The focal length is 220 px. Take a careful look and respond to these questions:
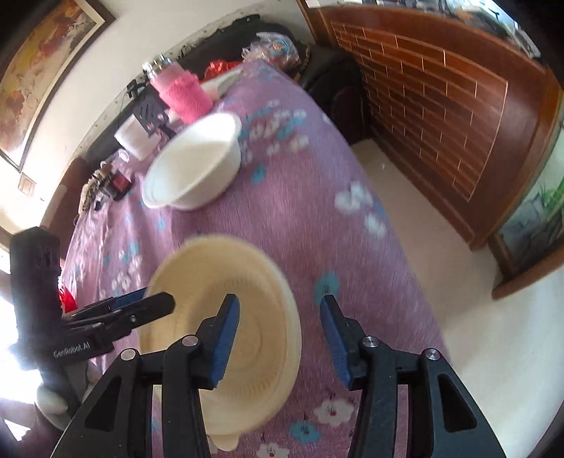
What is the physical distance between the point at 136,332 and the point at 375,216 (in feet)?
0.993

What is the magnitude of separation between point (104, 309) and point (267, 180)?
0.219m

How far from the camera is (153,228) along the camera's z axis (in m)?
0.281

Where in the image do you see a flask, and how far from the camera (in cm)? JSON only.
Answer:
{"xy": [183, 94], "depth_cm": 32.6}

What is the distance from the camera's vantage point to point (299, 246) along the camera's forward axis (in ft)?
0.568

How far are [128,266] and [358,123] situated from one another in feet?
4.112

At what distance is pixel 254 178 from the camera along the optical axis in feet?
0.761

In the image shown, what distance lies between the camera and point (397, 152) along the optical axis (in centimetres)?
92.2

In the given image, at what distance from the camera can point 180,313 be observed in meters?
0.179

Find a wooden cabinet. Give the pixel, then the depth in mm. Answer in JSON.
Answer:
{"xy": [440, 112], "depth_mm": 475}

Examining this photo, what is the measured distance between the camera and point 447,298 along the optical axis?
665 millimetres

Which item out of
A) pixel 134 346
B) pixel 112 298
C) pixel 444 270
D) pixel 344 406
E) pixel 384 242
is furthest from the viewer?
pixel 444 270

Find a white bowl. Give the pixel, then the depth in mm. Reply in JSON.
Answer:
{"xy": [197, 165], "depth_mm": 286}

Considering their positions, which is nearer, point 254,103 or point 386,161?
point 254,103

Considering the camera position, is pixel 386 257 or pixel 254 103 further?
pixel 254 103

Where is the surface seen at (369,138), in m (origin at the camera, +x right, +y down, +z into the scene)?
(0.560, -0.644, 1.131)

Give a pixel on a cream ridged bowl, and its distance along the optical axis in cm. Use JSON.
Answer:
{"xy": [254, 345], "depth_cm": 14.4}

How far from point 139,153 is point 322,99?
2.917ft

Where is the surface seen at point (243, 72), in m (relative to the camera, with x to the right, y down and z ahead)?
(-0.090, -0.445, 0.427)

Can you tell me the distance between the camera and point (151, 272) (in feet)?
0.804

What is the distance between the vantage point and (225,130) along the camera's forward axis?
0.254 meters
